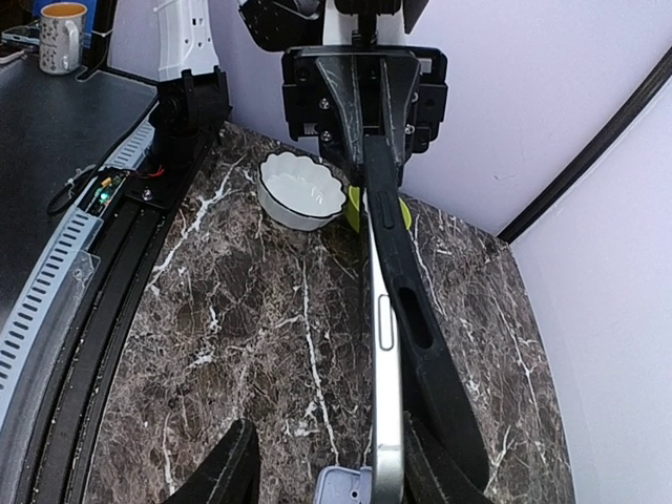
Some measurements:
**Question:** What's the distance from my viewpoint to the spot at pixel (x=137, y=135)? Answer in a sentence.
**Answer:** It's about 18.9 inches away.

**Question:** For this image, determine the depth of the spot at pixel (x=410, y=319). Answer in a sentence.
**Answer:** The depth is 3.6 inches.

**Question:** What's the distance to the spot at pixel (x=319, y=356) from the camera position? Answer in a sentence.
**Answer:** It's about 15.9 inches away.

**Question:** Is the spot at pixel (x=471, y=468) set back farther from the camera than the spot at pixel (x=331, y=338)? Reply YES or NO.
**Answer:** NO

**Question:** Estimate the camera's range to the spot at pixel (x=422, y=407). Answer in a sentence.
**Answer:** It's 3.2 inches away.

